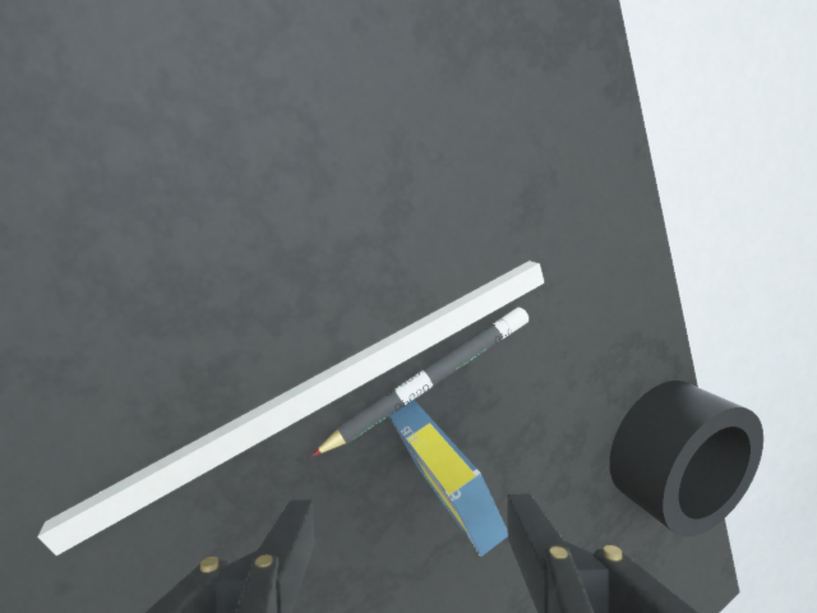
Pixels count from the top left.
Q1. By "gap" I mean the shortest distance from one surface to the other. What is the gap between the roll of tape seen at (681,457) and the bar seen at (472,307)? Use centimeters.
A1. ~15.0 cm

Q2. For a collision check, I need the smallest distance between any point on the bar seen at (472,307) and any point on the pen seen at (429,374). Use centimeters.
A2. ~0.9 cm

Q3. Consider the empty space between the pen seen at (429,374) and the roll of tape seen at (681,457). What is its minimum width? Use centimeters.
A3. ~13.9 cm

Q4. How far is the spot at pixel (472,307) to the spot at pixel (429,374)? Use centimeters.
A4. ~4.6 cm

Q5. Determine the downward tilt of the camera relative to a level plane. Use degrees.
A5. ~63 degrees

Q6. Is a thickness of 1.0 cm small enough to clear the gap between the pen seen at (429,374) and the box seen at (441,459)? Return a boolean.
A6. False

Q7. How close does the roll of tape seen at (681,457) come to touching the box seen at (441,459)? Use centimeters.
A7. ~15.4 cm

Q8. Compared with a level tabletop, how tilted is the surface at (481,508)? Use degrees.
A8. ~0 degrees

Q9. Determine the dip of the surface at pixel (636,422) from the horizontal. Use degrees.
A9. ~90 degrees

